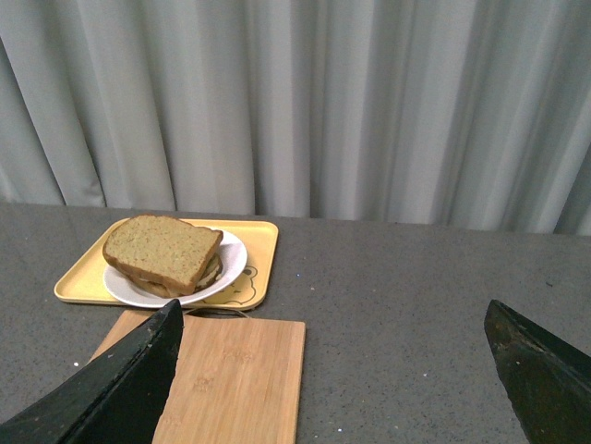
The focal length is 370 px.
**Question:** lateral delta fingertips to the pale wooden cutting board at 235,390
**Answer:** 2.8 in to the left

**Question:** how far in front of the tool tip is the pale wooden cutting board at 235,390, along the approach
**Answer:** About 6.5 in

